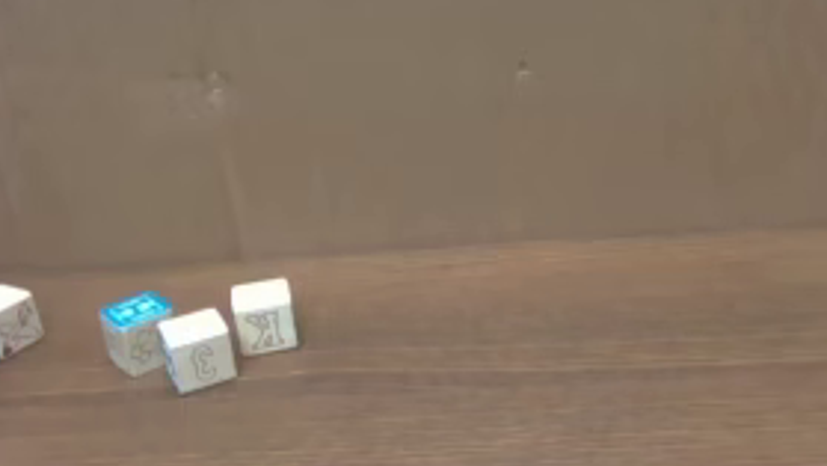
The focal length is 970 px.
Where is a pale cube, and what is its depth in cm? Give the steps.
Position in the image: (197, 351)
Endpoints: (186, 314), (209, 385)
Size in pixels = √((209 - 186)² + (385 - 314)²) = 75 px
Physical size ≈ 3.8 cm
Depth = focal length · physical size / size in pixels = 970 · 3.8 / 75 = 49.1 cm
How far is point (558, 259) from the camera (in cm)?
60.5
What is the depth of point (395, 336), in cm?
53.1
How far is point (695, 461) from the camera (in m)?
0.416
